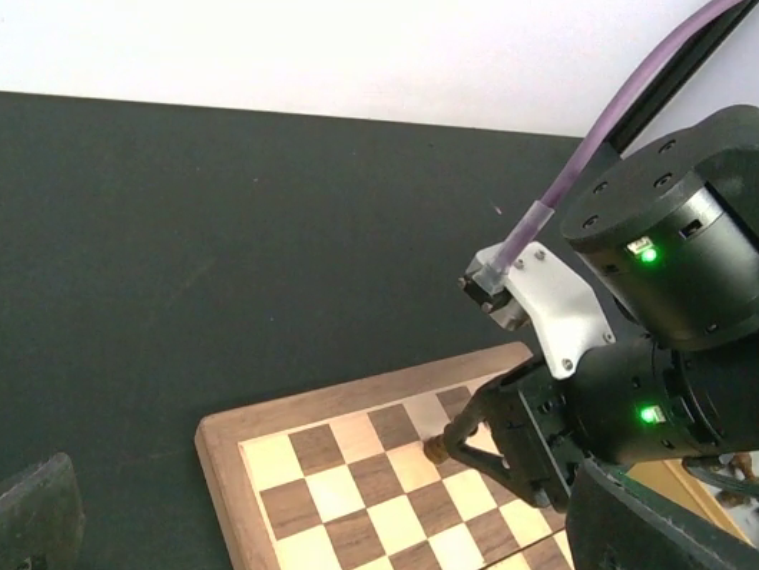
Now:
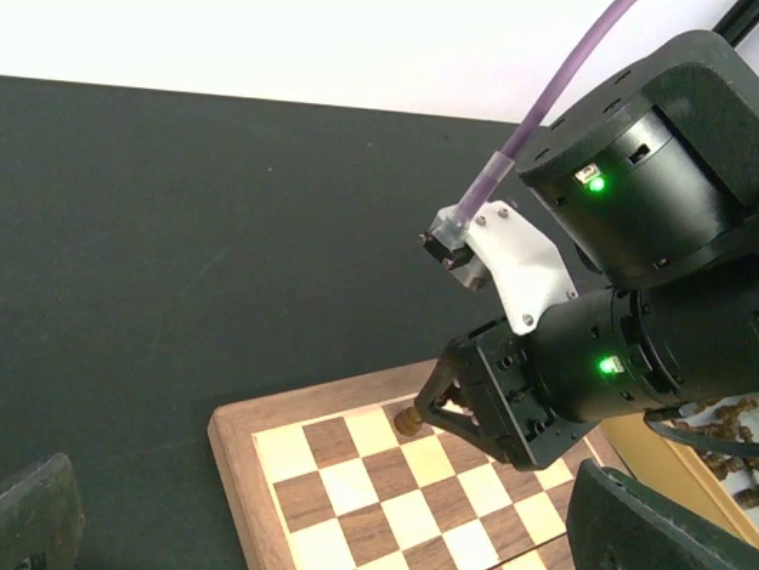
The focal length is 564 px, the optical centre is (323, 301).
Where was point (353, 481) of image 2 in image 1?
[338, 488]
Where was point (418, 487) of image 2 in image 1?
[404, 493]
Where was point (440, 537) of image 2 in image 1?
[426, 542]
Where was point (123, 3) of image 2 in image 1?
[109, 18]
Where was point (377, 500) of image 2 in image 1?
[363, 506]
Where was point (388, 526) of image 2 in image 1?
[374, 531]
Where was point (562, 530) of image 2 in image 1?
[547, 532]
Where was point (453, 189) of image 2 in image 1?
[441, 197]
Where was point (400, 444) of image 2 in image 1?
[385, 450]
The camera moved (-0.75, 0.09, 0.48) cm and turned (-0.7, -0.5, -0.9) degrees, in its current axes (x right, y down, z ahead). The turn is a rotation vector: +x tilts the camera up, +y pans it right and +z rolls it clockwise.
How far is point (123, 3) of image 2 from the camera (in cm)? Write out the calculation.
In image 1: (109, 18)
Lens distortion: small
Corrected for the turn = (109, 18) rotated by (0.7, 0.5, 0.9) degrees = (118, 7)
Disparity in x = 118 − 123 = -5 px, too small to triangulate
Estimated depth ≈ 50.1 cm
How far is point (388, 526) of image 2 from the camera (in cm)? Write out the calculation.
In image 1: (374, 531)
Lens distortion: small
Corrected for the turn = (374, 531) rotated by (0.7, 0.5, 0.9) degrees = (375, 524)
Disparity in x = 375 − 388 = -13 px
Pixels from centre = 375 − 323 = 52 px
Depth = (focal length × move right − pixels from centre × move ahead) ÷ disparity = (564 × (-0.75) − 52 × 0.48) ÷ (-13) = (-423 − 24.96) ÷ (-13) = -447.96 ÷ (-13) = 34.5 cm
